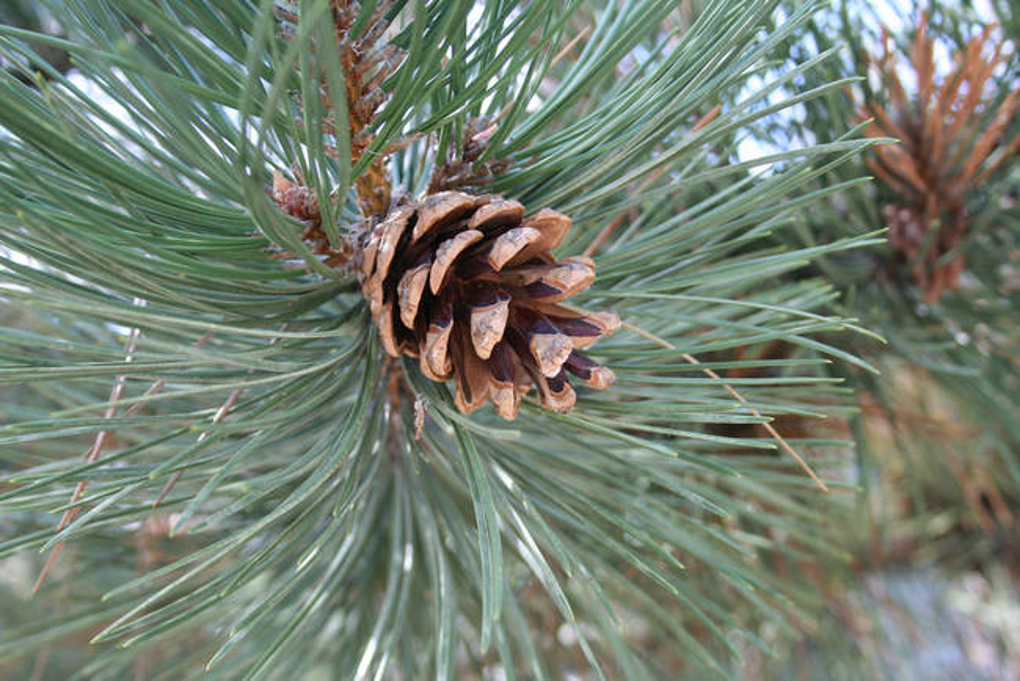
[INFO] estimated width of the pine cone at column 482, row 298: 4.3 centimetres
